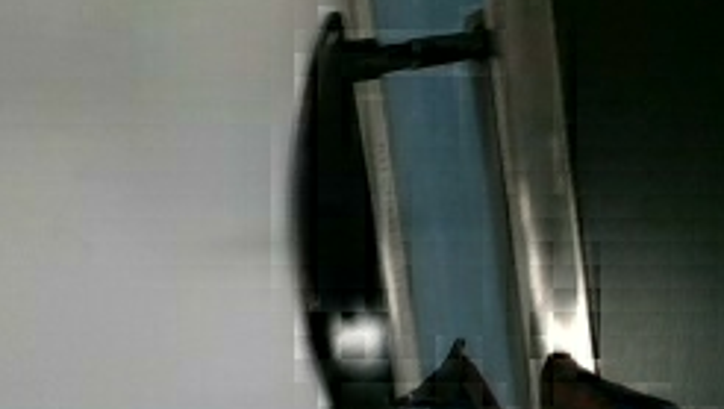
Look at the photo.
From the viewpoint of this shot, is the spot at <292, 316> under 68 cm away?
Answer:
yes
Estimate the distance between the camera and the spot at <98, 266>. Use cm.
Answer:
approximately 42.7 cm
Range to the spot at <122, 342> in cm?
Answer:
approximately 42.6 cm
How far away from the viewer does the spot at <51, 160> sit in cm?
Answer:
approximately 43.0 cm
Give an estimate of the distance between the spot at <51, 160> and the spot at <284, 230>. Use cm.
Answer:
approximately 11.6 cm
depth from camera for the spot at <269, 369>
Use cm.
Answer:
approximately 42.1 cm
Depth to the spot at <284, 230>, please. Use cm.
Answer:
approximately 42.4 cm
